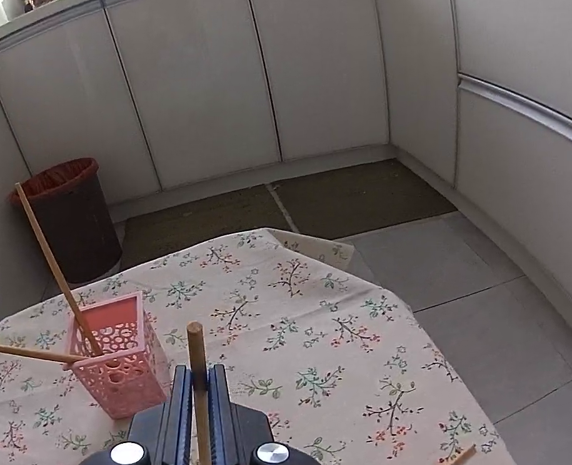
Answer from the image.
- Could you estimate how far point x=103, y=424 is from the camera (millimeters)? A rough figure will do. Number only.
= 326
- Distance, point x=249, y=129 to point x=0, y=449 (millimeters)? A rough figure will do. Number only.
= 1078
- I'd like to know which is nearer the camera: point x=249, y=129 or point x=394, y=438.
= point x=394, y=438
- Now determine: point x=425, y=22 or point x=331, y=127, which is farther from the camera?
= point x=331, y=127
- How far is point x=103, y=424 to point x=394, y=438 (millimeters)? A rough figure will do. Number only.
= 288
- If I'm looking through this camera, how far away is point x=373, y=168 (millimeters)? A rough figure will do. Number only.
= 1341
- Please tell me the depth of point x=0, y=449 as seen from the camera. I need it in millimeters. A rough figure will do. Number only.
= 288
